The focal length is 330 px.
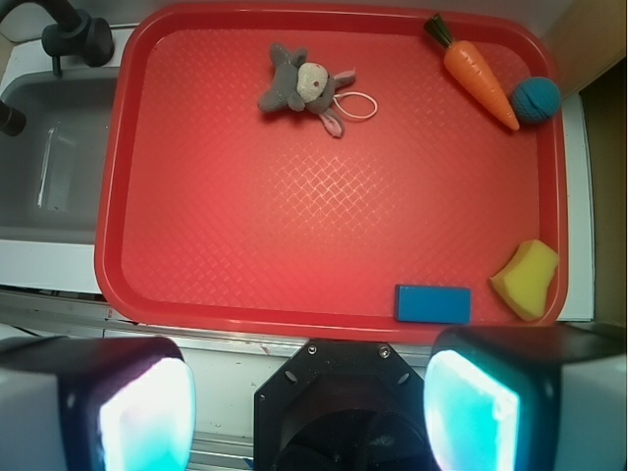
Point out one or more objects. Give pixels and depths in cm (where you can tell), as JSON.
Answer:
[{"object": "red tray", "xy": [108, 245]}, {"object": "grey sink", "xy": [49, 167], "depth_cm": 32.2}, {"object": "grey plush bunny", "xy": [304, 86], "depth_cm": 27.2}, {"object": "small blue crocheted ball", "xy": [536, 99], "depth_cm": 27.1}, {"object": "blue block", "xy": [433, 303], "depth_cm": 26.8}, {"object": "orange carrot", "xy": [479, 78], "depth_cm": 28.3}]

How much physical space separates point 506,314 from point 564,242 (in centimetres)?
8.1

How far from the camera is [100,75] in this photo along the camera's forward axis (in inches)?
12.86

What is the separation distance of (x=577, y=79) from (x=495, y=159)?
0.11m

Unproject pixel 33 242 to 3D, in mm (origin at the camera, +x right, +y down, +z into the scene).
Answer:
(-271, 3, 313)

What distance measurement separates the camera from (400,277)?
288 millimetres

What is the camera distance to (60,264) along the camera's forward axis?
310 mm

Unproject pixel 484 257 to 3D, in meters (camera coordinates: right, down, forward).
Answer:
(0.170, 0.016, 0.289)

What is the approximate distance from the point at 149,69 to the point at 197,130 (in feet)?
0.28

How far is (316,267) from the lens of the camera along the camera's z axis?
0.29 m

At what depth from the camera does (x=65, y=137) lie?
324 millimetres

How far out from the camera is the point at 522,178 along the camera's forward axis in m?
0.30

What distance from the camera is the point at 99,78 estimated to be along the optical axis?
0.33 m

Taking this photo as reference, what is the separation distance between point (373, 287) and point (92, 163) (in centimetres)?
30.4

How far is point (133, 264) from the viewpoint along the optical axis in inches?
11.57
